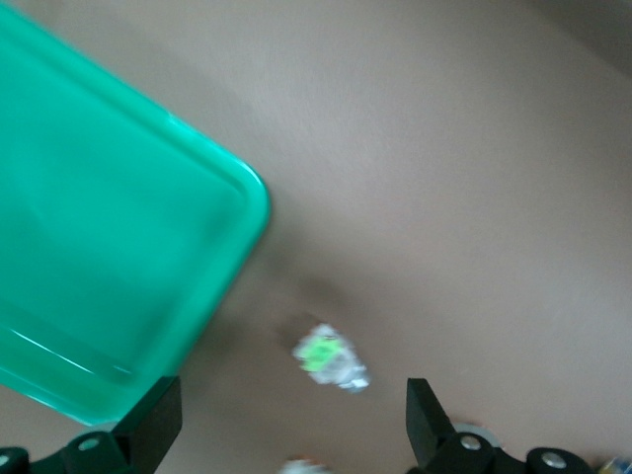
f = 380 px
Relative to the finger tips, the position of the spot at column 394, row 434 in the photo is lower.
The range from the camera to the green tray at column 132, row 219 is 0.33 m.
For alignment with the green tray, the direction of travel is left.
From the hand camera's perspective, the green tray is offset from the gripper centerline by 0.07 m up.
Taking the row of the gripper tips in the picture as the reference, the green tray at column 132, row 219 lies above it.
